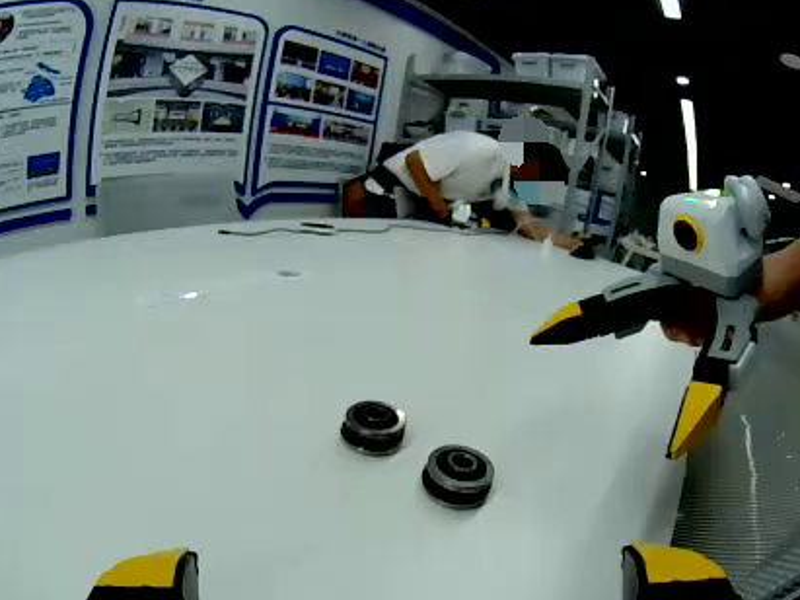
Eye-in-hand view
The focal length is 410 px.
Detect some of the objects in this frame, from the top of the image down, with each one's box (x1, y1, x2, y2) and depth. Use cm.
- blue white wall poster: [91, 0, 267, 183], 154.7 cm
- blue white wall poster: [259, 29, 385, 189], 225.1 cm
- white storage box: [442, 51, 483, 76], 255.5 cm
- white storage box: [514, 53, 551, 80], 217.4 cm
- white storage box: [549, 55, 600, 84], 199.7 cm
- grey metal shelf: [399, 55, 638, 240], 200.1 cm
- white storage box: [446, 99, 487, 132], 282.4 cm
- white storage box: [598, 164, 625, 193], 311.0 cm
- black metal bearing: [341, 401, 405, 456], 26.8 cm
- black metal bearing: [422, 444, 494, 510], 23.2 cm

